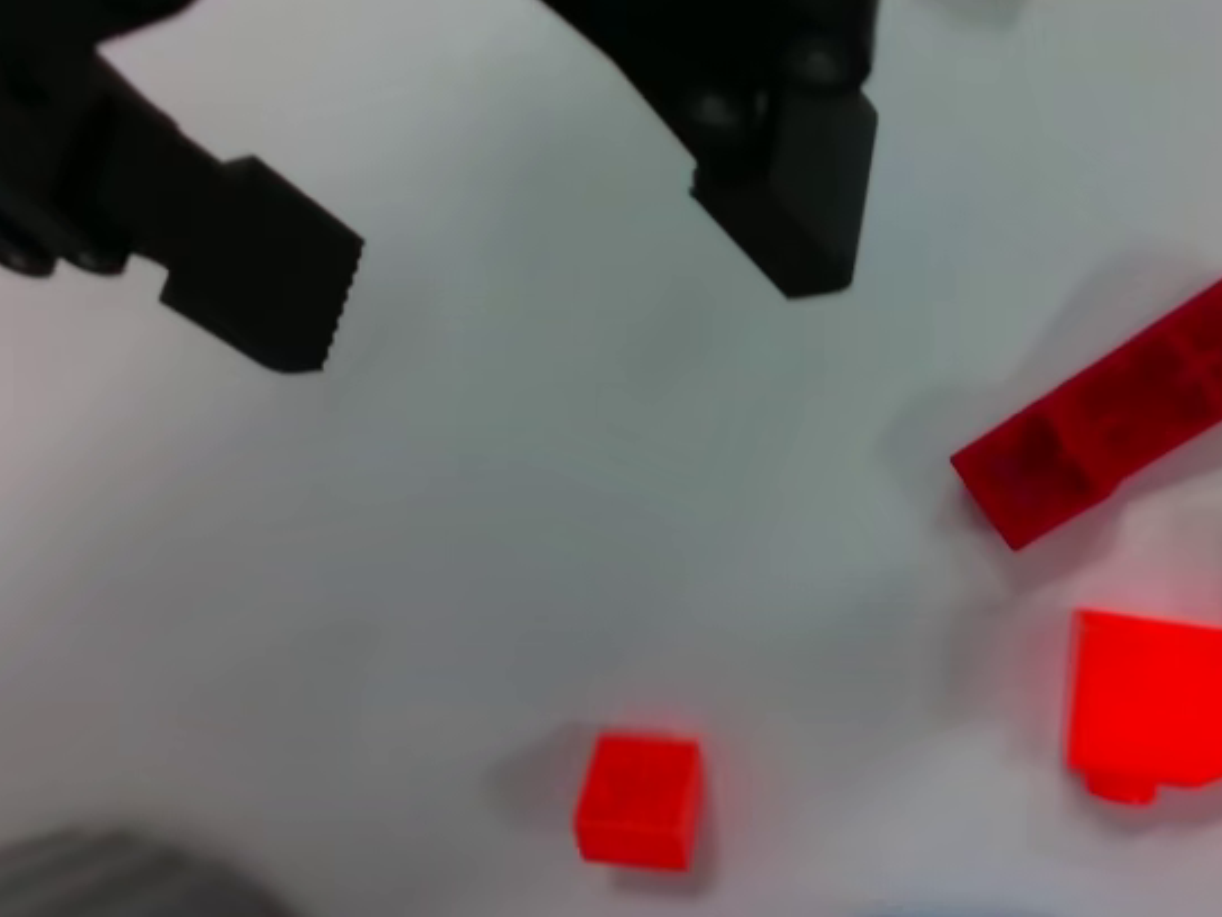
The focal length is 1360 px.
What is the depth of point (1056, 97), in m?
0.196
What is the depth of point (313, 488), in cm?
22.0
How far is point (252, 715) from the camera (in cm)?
22.2
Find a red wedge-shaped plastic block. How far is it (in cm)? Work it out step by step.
Position in the image: (1180, 704)
Endpoints: (1188, 786), (1210, 628)
Size in pixels = √((1210 - 1188)² + (786 - 628)²) = 160 px
Actual size ≈ 2.0 cm
Distance from the camera = focal length · actual size / size in pixels = 1360 · 2.0 / 160 = 17.0 cm
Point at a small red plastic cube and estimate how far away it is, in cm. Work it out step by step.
Position in the image: (641, 803)
Endpoints: (632, 867), (648, 733)
Size in pixels = √((648 - 632)² + (867 - 733)²) = 135 px
Actual size ≈ 1.8 cm
Distance from the camera = focal length · actual size / size in pixels = 1360 · 1.8 / 135 = 18.1 cm
